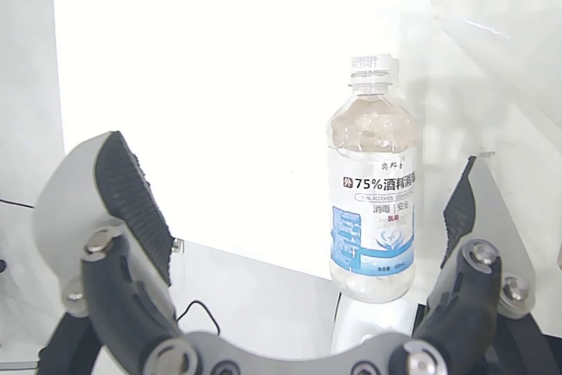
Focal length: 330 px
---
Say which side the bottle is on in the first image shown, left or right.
right
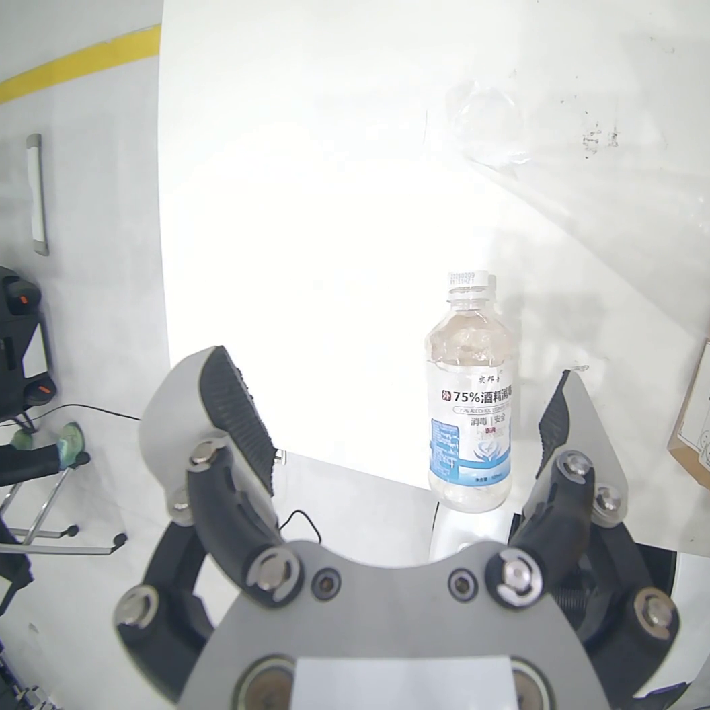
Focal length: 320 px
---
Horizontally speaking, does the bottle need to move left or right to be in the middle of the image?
left
